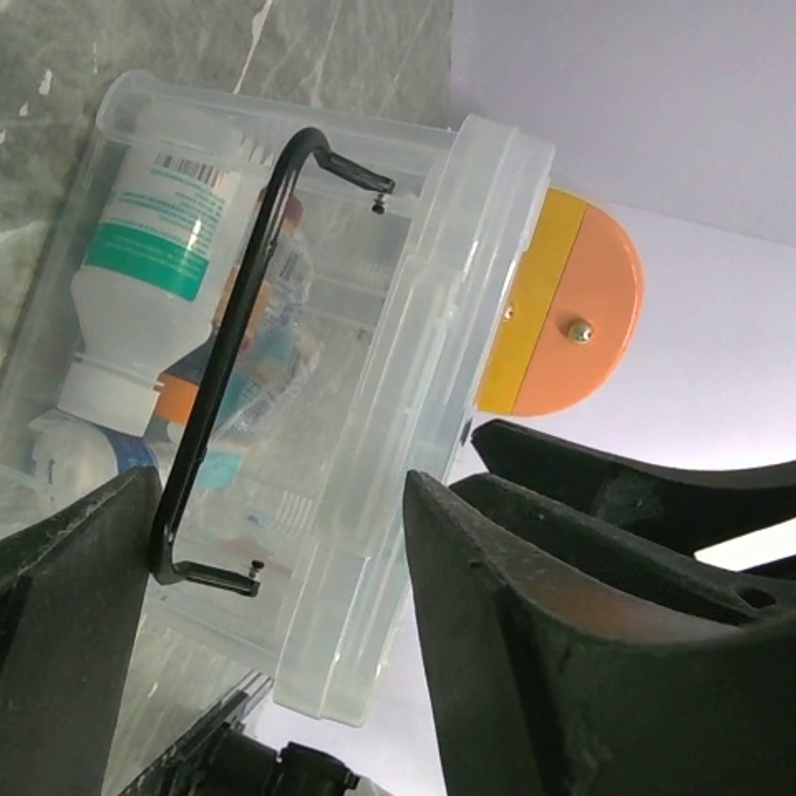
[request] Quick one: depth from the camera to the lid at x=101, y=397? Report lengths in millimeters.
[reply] The depth is 199 millimeters.
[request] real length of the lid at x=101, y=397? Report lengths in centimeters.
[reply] 3 centimeters or so.
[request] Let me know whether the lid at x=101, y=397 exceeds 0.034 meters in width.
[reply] No
